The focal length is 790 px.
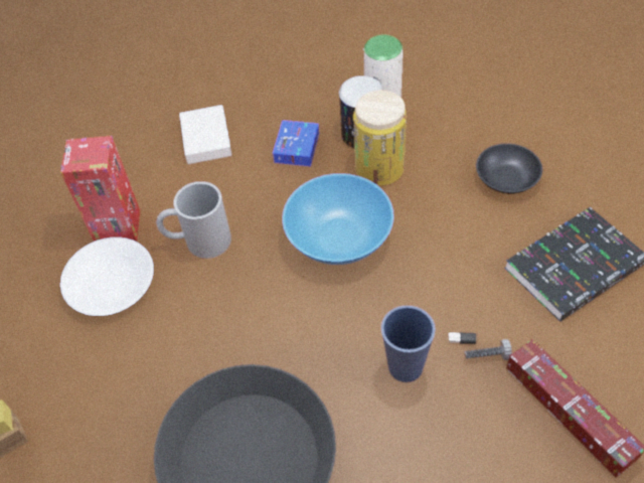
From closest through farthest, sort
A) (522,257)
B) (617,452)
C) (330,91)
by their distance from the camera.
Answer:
(617,452), (522,257), (330,91)

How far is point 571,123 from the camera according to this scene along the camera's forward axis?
139.7cm

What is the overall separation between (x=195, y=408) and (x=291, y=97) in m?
0.644

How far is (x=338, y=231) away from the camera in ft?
4.199

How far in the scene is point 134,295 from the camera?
47.91 inches

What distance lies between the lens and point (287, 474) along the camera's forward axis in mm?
1047

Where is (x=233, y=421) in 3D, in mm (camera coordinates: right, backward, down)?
(-123, -1095, 250)

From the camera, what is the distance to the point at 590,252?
3.971ft

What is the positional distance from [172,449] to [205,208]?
399 millimetres

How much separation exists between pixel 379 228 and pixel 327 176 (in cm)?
12.1

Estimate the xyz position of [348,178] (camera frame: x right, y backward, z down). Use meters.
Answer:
(0.043, -1.282, -0.102)

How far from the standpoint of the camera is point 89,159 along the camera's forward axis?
1.162m

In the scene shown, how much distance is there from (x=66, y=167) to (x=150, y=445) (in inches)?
16.61

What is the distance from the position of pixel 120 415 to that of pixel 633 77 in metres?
1.066

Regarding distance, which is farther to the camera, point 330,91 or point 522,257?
point 330,91

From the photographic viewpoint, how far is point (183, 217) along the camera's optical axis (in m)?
1.191

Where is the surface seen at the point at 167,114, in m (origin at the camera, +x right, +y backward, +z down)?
(-0.290, -1.471, -0.239)

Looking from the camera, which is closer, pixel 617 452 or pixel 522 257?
pixel 617 452

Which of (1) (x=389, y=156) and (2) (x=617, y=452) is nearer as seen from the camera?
(2) (x=617, y=452)

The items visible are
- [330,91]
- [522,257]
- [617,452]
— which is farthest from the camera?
[330,91]

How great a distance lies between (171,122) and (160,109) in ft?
0.145

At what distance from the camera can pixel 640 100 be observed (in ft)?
4.661

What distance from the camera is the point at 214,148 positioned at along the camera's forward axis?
1.378 m
